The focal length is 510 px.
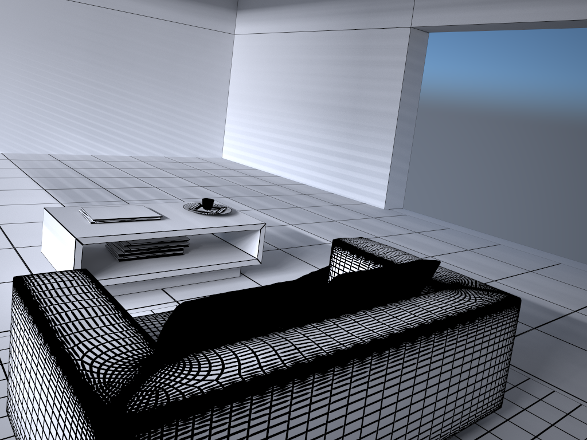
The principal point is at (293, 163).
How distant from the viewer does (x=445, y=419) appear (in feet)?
5.82

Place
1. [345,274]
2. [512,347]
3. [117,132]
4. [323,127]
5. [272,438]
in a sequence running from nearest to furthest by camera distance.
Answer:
[272,438] → [345,274] → [512,347] → [323,127] → [117,132]

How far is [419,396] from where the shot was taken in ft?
5.37

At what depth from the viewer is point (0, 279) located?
2883 mm

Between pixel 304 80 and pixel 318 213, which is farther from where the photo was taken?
pixel 304 80

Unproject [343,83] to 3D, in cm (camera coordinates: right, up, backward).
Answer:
(68, 108, -685)

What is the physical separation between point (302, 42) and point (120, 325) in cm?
655

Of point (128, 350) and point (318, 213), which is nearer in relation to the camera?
point (128, 350)

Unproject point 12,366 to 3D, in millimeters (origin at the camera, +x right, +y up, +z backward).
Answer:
(-895, -647, -1608)

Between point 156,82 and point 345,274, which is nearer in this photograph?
point 345,274

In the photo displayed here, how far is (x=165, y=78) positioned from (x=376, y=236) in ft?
16.3

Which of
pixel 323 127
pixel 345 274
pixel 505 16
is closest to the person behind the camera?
pixel 345 274

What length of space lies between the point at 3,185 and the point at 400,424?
488cm

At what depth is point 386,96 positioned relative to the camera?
6271 mm

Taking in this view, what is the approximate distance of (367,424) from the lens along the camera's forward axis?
148 centimetres

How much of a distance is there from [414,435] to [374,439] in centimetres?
22

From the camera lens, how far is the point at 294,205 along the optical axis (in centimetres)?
588

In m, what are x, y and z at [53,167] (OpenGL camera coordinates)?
(-3.04, -0.05, -6.40)

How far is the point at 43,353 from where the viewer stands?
1309mm

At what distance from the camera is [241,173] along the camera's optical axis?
7.74 m

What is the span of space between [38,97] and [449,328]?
7024 mm

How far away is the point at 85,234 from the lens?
2636 millimetres

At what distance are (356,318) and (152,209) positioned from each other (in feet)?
6.71
